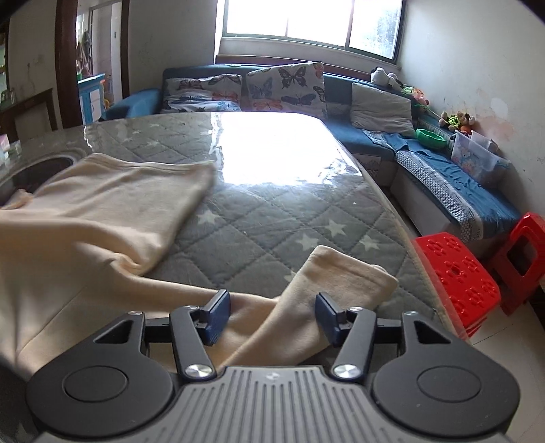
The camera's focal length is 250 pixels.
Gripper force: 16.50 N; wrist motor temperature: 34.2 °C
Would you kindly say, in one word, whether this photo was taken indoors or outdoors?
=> Indoors
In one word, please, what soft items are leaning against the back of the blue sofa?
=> Cushions
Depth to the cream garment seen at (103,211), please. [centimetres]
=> about 23.2cm
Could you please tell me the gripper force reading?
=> The gripper force reading is 16.50 N.
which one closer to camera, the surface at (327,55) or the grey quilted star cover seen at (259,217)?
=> the grey quilted star cover seen at (259,217)
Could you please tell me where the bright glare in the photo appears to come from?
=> It appears to come from daylight through the window at the back.
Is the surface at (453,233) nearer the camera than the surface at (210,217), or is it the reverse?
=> the surface at (210,217)
